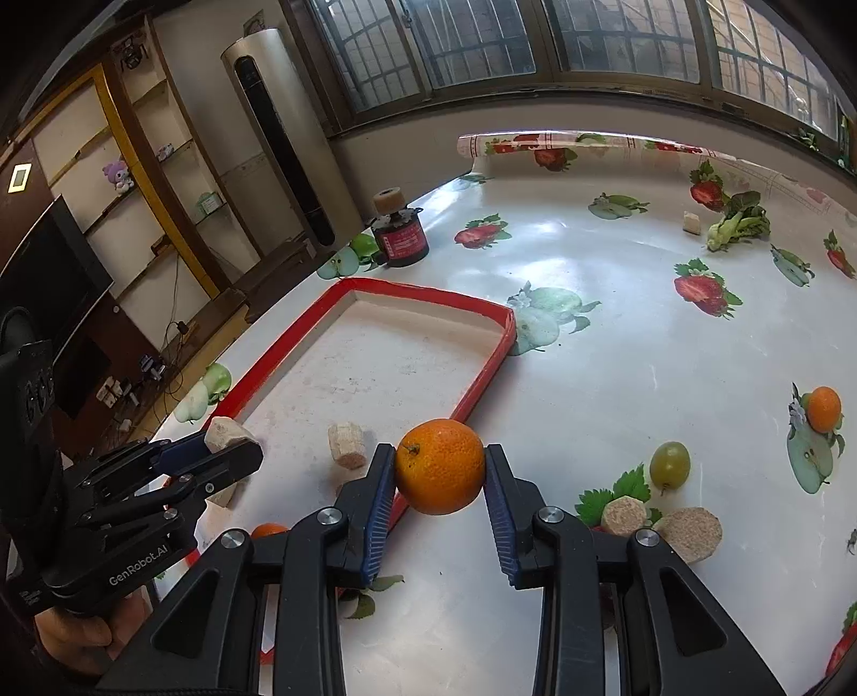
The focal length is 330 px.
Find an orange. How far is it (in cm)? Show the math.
Pixel: (438, 458)
Edges: (440, 418), (440, 514)
Size in pixels = 514 - 418 = 96 px
True size ≈ 3.4 cm
Depth = focal length * true size / size in pixels = 330 * 3.4 / 96 = 11.7 cm
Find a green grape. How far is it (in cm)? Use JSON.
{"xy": [670, 460], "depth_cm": 14.2}
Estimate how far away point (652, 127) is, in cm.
72.6
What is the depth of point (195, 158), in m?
1.244
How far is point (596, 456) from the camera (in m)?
0.180
